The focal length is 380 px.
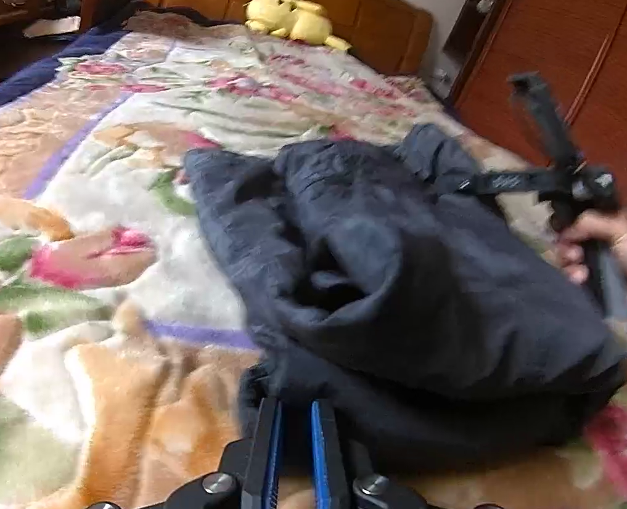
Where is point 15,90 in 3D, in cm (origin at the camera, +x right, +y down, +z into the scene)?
(-42.9, -27.2, 39.7)

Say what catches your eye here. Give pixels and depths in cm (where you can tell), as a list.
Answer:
- yellow plush toy [293, 19]: 138.3 cm
- dark navy garment [389, 287]
- floral blanket [0, 287]: 15.4 cm

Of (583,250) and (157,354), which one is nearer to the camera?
(157,354)

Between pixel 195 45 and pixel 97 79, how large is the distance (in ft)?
2.15

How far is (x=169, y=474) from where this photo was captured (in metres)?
0.11

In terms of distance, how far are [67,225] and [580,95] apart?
145.5 centimetres

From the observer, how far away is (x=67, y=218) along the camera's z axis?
0.23 meters

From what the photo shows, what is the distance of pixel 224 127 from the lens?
0.46m

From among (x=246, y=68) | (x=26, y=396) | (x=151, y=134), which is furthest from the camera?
(x=246, y=68)

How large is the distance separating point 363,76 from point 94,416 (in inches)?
58.19

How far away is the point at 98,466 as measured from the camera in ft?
0.33

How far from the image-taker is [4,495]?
3.00 inches

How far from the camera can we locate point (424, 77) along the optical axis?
6.213 ft

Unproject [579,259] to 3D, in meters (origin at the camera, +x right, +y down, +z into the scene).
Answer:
(0.241, -0.007, 0.285)

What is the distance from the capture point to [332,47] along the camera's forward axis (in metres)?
1.48

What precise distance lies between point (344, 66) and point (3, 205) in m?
1.41

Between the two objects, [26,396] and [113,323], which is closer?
[26,396]

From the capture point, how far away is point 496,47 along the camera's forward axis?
4.574ft
